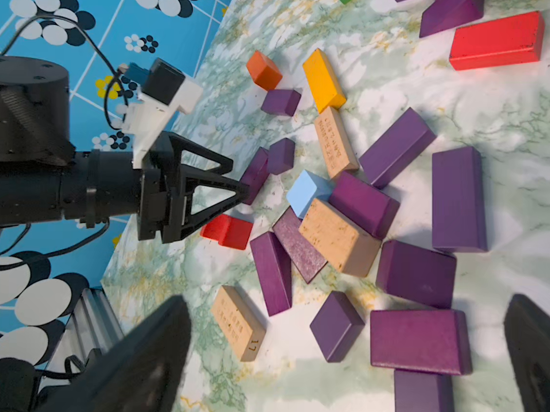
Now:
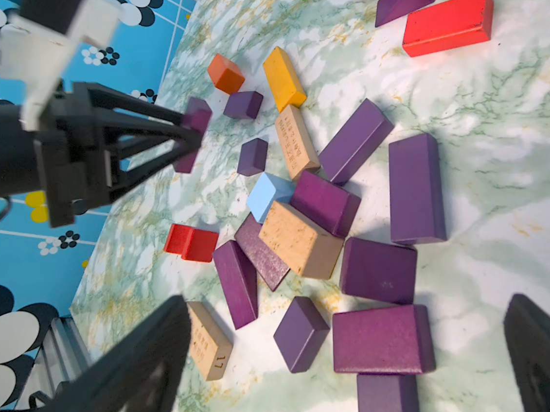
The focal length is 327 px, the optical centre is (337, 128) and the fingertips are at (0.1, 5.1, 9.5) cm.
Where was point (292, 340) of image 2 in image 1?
[329, 332]
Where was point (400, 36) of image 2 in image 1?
[446, 49]
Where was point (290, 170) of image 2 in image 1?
[328, 169]
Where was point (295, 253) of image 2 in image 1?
[336, 250]
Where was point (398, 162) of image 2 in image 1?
[441, 172]
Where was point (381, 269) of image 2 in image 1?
[420, 272]
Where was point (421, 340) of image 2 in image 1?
[460, 344]
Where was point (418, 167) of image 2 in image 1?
[462, 178]
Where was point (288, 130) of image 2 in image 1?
[327, 131]
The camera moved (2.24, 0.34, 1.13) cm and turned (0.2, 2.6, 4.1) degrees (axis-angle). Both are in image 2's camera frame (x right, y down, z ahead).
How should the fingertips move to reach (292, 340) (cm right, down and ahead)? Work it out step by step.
In image 1: (329, 332)
Lens distortion: small
With the camera's turn undone = (329, 332) rotated by (-0.2, -2.6, -4.1) degrees = (329, 334)
Disparity in x = 329 - 292 = 37 px
Pixels from centre = 329 - 337 = -8 px
Depth = (focal length · move right - pixels from centre · move ahead) / disparity = (327 · 2.24 - (-8) · 1.13) / 37 = (732.48 - (-9.04)) / 37 = 741.52 / 37 = 20.0 cm
Right of the camera ≈ -2.8 cm
Down from the camera ≈ 12.2 cm
From the fingertips = (right, down, depth) - fingertips = (-2.8, 12.2, 20.0) - (0.1, 5.1, 9.5) = (-2.9, 7.1, 10.5) cm
Between the fingers? no
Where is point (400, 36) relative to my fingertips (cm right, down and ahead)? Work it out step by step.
In image 1: (446, 49)
Lens distortion: small
With the camera's turn undone = (446, 49) rotated by (-0.2, -2.6, -4.1) degrees = (424, 44)
Disparity in x = 424 - 400 = 24 px
Pixels from centre = 424 - 337 = 87 px
Depth = (focal length · move right - pixels from centre · move ahead) / disparity = (327 · 2.24 - 87 · 1.13) / 24 = (732.48 - 98.31) / 24 = 634.17 / 24 = 26.4 cm
Right of the camera ≈ 5.0 cm
Down from the camera ≈ -6.9 cm
From the fingertips = (right, down, depth) - fingertips = (5.0, -6.9, 26.4) - (0.1, 5.1, 9.5) = (4.9, -12.0, 16.9) cm
Between the fingers? no
